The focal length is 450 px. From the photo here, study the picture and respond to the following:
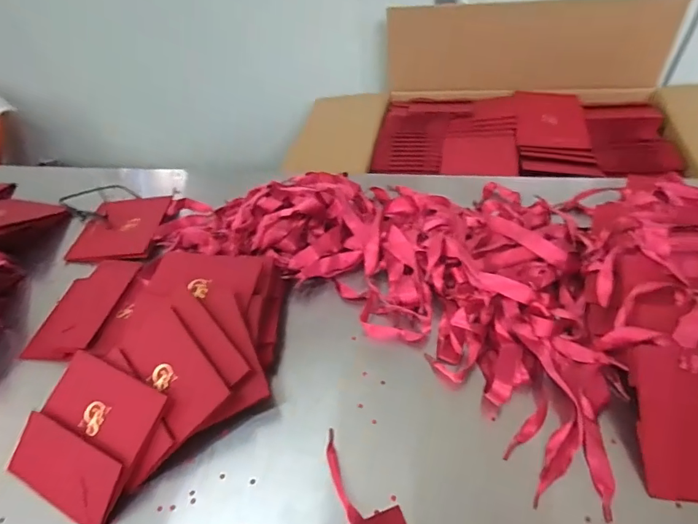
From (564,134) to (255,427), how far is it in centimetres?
82.2

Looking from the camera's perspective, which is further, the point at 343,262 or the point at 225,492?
the point at 343,262

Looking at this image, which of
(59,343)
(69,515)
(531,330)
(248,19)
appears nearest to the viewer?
(69,515)

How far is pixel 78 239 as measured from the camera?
2.423 ft

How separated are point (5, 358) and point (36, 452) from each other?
8.29 inches

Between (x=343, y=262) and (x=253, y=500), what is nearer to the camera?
(x=253, y=500)

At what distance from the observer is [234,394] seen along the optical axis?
1.479ft

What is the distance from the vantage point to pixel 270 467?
1.426ft

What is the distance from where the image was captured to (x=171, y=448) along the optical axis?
1.421ft

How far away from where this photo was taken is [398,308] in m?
0.556

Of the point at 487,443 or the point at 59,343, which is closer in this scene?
the point at 487,443

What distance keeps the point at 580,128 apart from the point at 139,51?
1487 mm

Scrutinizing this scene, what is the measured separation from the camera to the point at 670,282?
0.458 meters

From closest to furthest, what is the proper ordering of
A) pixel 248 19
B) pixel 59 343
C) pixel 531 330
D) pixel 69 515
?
pixel 69 515, pixel 531 330, pixel 59 343, pixel 248 19

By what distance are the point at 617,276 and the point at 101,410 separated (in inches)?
22.88

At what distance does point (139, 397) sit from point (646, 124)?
101.9cm

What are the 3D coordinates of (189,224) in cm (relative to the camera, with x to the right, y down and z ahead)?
(-26.3, -5.9, 74.8)

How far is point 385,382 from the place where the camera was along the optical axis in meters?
0.496

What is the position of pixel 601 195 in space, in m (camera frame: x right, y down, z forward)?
(0.383, -0.098, 0.682)

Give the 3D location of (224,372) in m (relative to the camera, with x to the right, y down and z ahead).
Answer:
(-0.131, 0.119, 0.469)

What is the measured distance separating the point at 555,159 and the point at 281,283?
1.980 feet

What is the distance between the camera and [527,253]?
566mm

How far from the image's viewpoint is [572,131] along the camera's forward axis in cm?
92.6
